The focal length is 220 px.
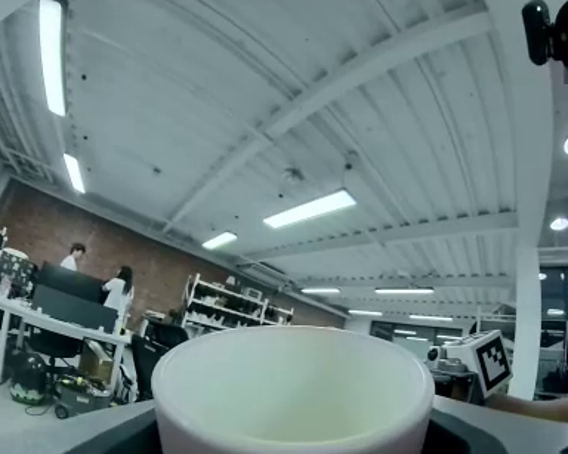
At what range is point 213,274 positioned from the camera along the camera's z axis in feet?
17.67

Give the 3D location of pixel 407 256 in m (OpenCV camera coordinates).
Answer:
(2.064, 0.418, 3.470)

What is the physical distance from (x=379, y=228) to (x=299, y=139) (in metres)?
1.71

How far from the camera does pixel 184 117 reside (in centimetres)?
208.6

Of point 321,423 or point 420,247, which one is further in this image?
point 420,247

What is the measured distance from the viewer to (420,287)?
367.8cm

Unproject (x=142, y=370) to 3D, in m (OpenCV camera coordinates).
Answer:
(-0.891, 0.836, 1.044)

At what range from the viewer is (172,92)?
182.7 centimetres

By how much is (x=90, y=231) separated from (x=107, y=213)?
0.51m

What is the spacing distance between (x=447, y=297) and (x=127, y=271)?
6.02 m

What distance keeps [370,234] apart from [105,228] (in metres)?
5.07

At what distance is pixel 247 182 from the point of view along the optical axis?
2.90 m

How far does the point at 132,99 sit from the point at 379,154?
236.9 centimetres

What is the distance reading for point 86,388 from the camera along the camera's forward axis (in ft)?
3.55

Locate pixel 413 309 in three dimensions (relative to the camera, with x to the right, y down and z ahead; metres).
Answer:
(2.841, 1.671, 4.223)

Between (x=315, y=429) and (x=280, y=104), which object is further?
(x=280, y=104)

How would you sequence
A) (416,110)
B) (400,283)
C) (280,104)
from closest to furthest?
(416,110) < (280,104) < (400,283)

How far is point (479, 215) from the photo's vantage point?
211.9cm

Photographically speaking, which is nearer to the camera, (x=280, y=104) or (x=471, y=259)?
(x=280, y=104)

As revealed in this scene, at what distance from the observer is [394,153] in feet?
6.28

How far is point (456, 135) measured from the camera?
1.50 metres

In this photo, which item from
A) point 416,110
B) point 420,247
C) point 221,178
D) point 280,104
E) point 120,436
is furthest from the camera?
point 420,247

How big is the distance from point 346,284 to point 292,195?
8.368 ft
